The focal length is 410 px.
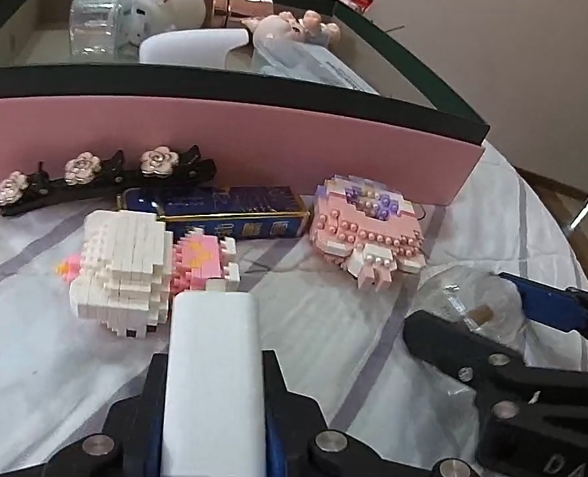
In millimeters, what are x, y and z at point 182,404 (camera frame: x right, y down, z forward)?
(-24, 37, 83)

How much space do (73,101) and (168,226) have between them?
0.06m

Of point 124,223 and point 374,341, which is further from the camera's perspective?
point 374,341

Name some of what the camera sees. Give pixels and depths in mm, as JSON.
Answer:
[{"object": "blue tin", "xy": [238, 211], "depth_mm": 163}, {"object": "white rectangular block", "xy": [212, 354], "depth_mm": 93}, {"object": "flowered hair clip", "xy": [105, 175], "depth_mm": 147}]

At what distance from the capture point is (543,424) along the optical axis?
87mm

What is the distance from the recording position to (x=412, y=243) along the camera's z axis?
0.17 meters

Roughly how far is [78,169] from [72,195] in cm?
1.2

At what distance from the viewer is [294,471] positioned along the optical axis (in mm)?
70

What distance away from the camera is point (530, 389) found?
107mm

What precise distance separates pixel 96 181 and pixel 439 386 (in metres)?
0.16

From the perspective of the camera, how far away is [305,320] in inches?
5.97

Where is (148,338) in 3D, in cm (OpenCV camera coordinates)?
(-4.6, 3.2, 12.3)

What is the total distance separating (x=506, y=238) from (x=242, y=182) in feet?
0.58

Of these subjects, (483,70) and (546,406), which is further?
(483,70)

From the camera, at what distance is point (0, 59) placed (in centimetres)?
18.1

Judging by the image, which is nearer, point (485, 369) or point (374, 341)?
point (485, 369)

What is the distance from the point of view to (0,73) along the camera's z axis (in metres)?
0.11

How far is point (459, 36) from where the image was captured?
150.9 centimetres
